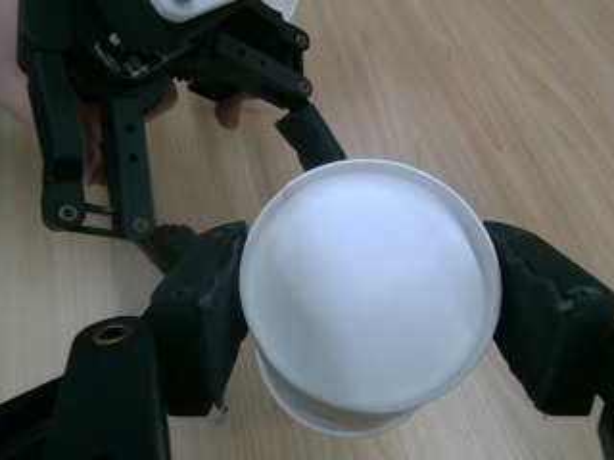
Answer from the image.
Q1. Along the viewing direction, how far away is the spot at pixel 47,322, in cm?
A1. 28.0 cm

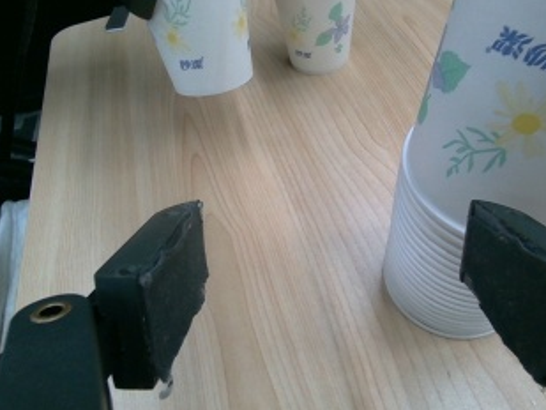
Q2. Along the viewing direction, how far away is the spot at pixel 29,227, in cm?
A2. 28.2 cm

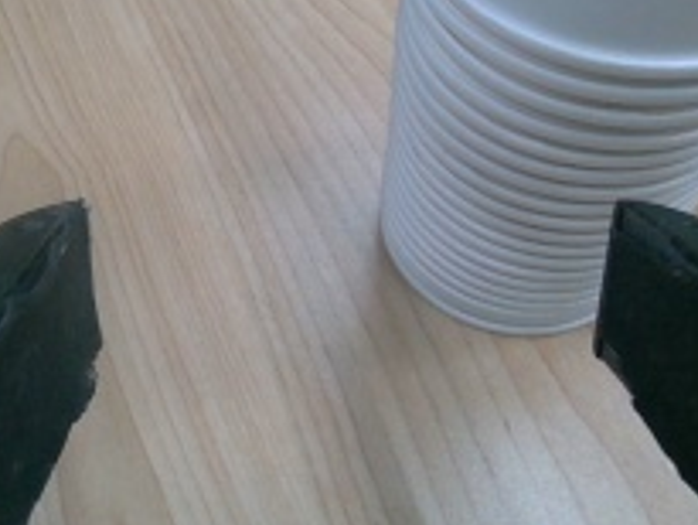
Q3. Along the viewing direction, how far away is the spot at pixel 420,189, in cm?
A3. 16.5 cm

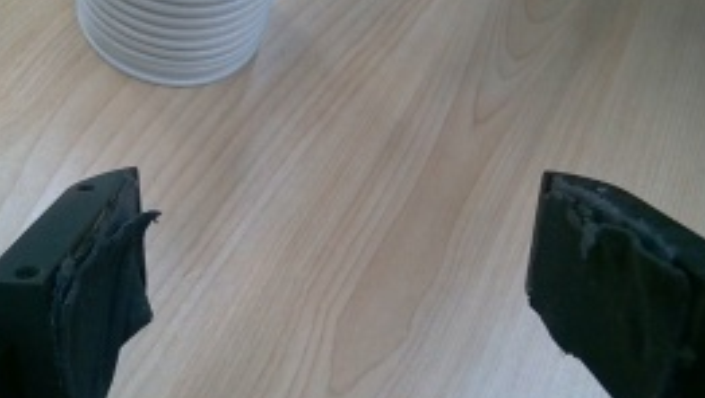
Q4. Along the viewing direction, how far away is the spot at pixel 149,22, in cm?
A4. 18.2 cm

